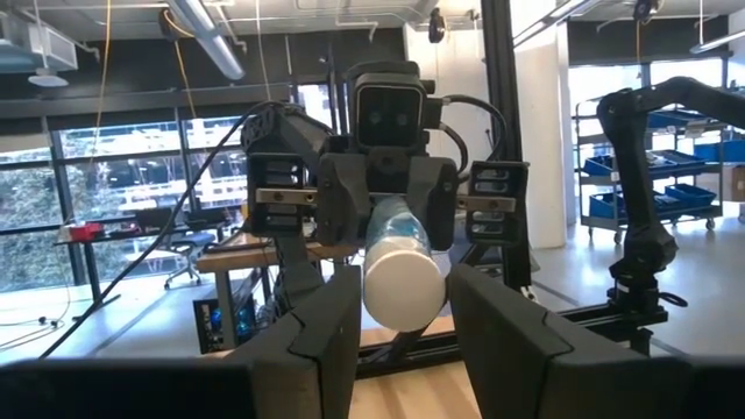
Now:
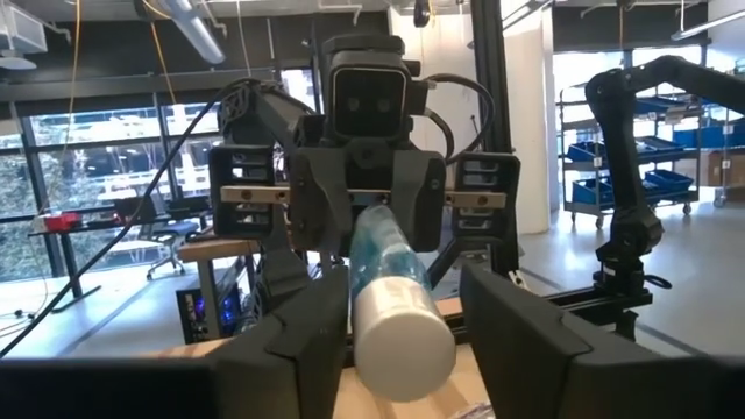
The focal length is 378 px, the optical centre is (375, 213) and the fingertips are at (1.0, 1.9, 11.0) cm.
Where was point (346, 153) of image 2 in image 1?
[367, 159]
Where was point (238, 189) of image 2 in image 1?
[271, 191]
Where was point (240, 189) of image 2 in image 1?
[273, 191]
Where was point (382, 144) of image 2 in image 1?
[400, 154]
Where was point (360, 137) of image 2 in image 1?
[380, 146]
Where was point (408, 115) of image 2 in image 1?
[424, 129]
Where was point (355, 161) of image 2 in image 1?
[376, 167]
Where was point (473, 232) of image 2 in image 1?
[485, 235]
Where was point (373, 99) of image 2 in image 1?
[392, 114]
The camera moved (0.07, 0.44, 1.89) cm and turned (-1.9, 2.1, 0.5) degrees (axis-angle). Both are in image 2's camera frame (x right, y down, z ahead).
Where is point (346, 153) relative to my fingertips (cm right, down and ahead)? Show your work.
Match in image 1: (367, 159)
Lens distortion: too large to triangulate
Estimated depth ≈ 22.8 cm
Right of the camera = (x − centre x) × depth ÷ focal length = (346 − 375) × 22.8 ÷ 378 = -1.7 cm
Down from the camera = (y − centre y) × depth ÷ focal length = (153 − 213) × 22.8 ÷ 378 = -3.6 cm
From the fingertips = (right, down, depth) − fingertips = (-1.7, -3.6, 22.8) − (1.0, 1.9, 11.0) = (-2.7, -5.5, 11.8) cm
Between the fingers? no
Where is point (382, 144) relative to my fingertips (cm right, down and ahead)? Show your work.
Match in image 1: (400, 154)
Lens distortion: small
With the camera's turn undone = (400, 154) rotated by (1.9, -2.1, -0.5) degrees = (386, 141)
Parallax in x = 386 − 382 = 4 px, too small to triangulate
Estimated depth ≈ 23.9 cm
Right of the camera = (x − centre x) × depth ÷ focal length = (382 − 375) × 23.9 ÷ 378 = 0.4 cm
Down from the camera = (y − centre y) × depth ÷ focal length = (144 − 213) × 23.9 ÷ 378 = -4.4 cm
From the fingertips = (right, down, depth) − fingertips = (0.4, -4.4, 23.9) − (1.0, 1.9, 11.0) = (-0.6, -6.3, 12.9) cm
Between the fingers? no
